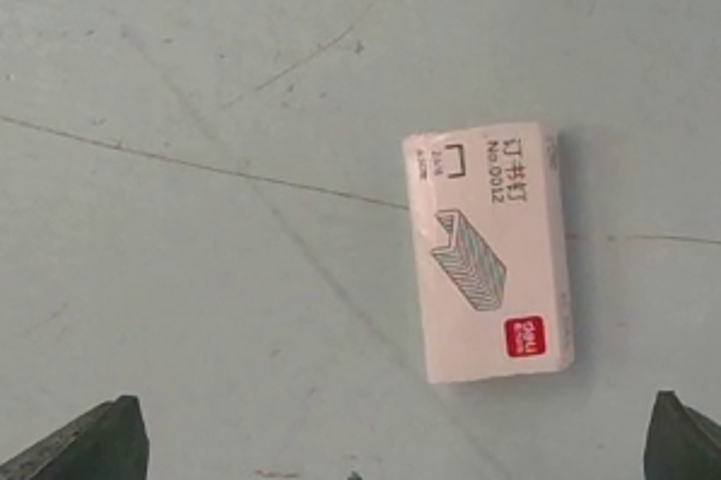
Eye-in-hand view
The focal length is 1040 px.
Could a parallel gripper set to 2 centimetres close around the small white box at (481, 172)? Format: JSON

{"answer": false}

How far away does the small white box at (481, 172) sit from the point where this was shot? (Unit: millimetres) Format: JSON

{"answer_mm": 221}

